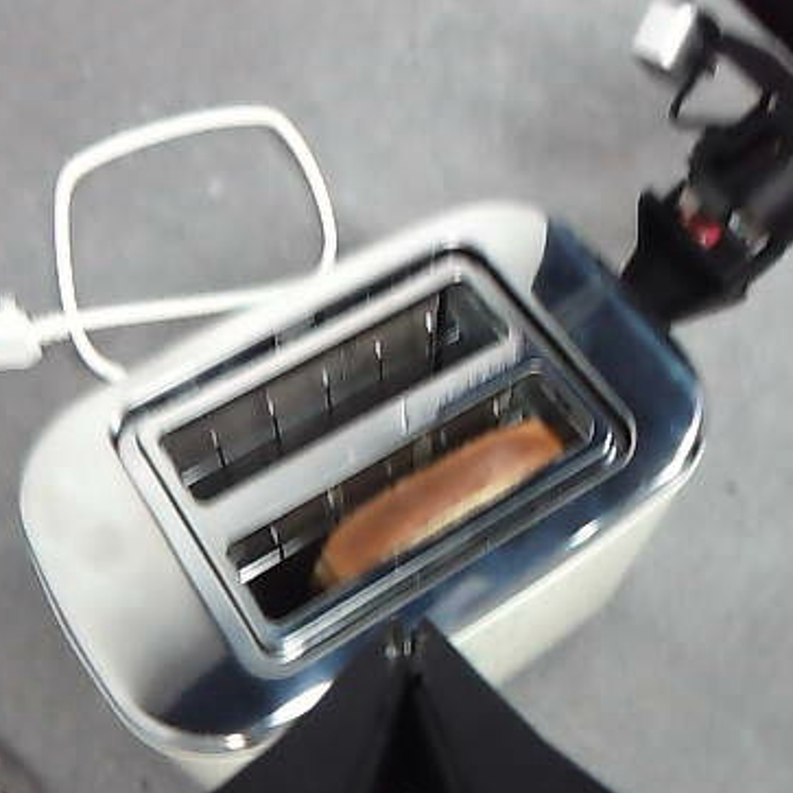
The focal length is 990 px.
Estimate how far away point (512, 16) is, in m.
0.731
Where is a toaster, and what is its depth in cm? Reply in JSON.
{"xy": [291, 427], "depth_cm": 42.6}
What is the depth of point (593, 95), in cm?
69.6
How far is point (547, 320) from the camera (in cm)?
40.2
